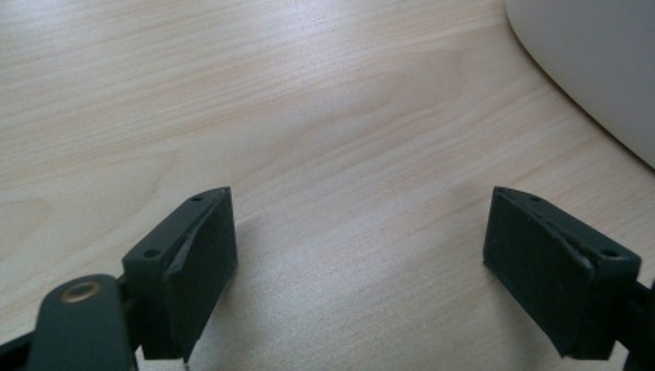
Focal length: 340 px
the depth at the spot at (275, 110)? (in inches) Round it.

6

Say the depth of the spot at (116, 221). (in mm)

126

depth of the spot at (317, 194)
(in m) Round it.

0.13

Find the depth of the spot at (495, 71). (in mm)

168

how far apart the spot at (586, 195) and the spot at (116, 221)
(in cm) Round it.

19

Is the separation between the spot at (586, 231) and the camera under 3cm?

no

